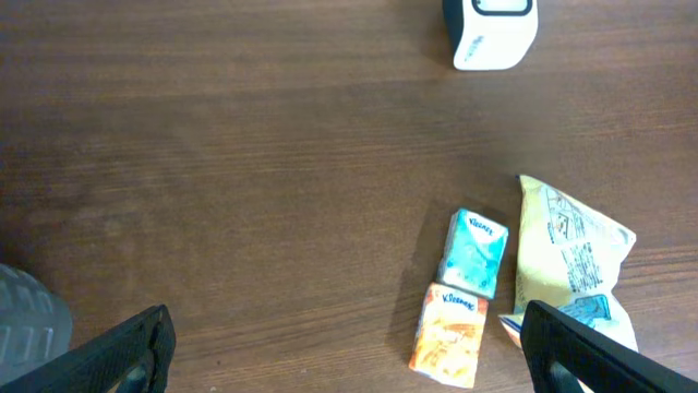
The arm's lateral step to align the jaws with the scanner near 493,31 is 16.0 centimetres to the right.
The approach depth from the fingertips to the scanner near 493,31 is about 36.6 centimetres.
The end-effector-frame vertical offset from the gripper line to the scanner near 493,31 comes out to 6.6 centimetres up.
